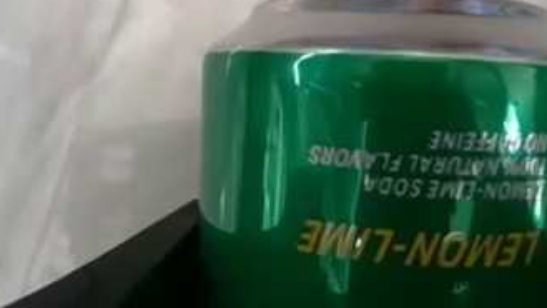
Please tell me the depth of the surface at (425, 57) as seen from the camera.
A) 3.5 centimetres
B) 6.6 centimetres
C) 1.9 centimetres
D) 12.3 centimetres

B

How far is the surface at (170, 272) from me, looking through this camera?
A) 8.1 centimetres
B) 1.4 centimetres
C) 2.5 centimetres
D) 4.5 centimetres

A

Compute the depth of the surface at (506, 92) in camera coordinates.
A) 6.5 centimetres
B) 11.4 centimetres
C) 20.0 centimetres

A

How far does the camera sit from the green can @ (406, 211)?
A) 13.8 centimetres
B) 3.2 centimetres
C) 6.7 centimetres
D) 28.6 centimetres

C

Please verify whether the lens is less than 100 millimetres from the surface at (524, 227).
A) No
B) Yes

B

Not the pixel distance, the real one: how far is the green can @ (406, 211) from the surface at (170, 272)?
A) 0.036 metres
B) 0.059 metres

A

